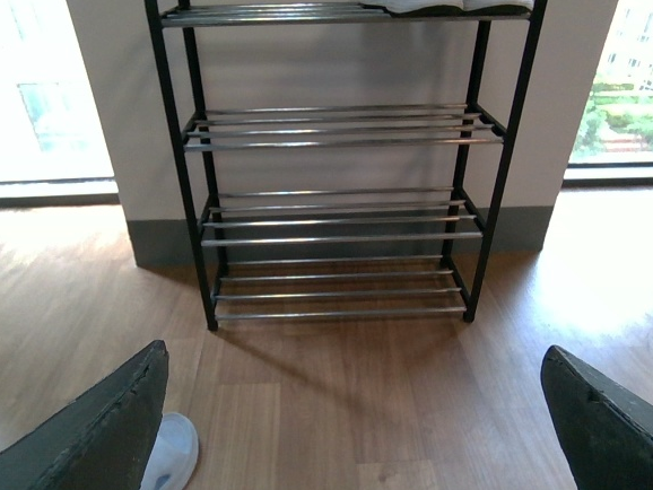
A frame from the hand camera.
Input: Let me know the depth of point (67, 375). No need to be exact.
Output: approximately 73cm
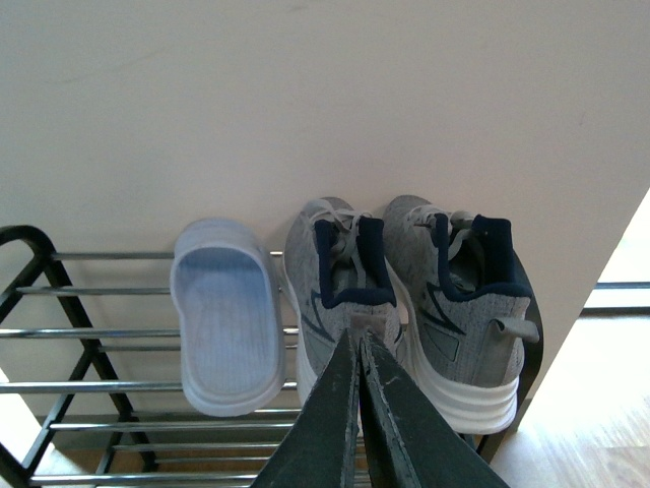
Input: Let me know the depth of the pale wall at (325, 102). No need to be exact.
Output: approximately 39cm
